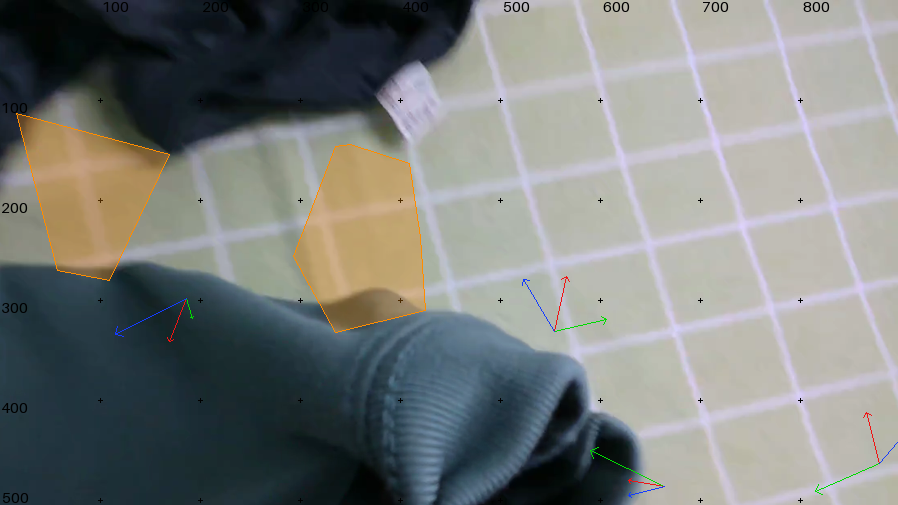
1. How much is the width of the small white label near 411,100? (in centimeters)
2.3
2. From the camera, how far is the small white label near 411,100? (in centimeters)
31.1
